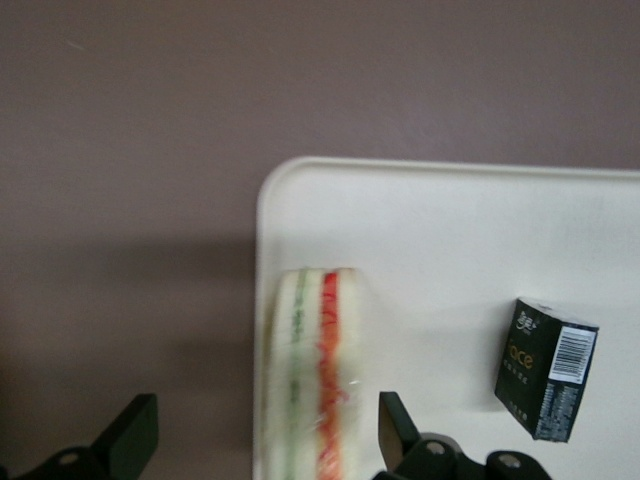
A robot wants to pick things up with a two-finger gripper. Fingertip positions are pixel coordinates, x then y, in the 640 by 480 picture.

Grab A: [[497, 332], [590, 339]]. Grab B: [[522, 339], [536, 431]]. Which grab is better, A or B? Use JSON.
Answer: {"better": "A", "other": "finger_hits_object"}

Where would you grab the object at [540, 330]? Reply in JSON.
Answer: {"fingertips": [[515, 423], [570, 302]]}

